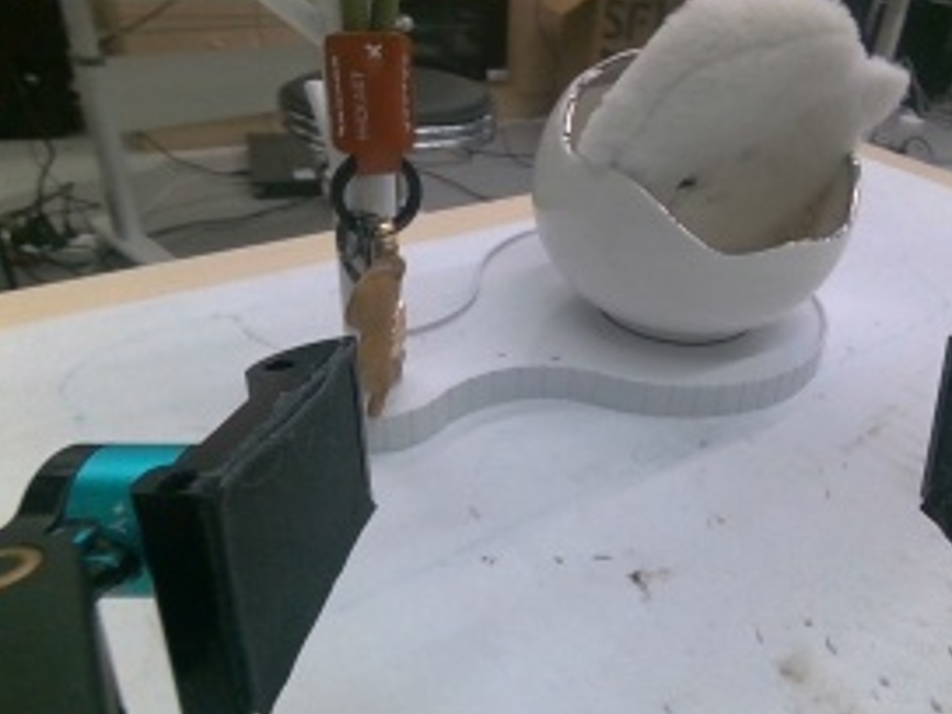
Operator: I need the width of the orange tag at <365, 57>. Give it in mm. Roughly is fine.
Robot: ~22 millimeters.
